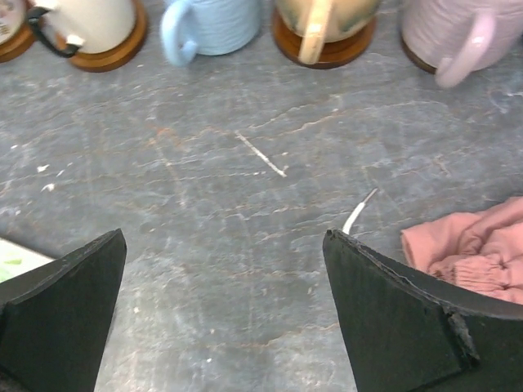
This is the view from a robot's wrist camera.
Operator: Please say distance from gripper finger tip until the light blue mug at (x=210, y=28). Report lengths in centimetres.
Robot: About 26.6 cm
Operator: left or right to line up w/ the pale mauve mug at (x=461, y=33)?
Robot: Right
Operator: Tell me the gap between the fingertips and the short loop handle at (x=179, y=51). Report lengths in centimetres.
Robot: About 24.5 cm
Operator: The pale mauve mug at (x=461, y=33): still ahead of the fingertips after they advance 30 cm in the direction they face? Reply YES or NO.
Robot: NO
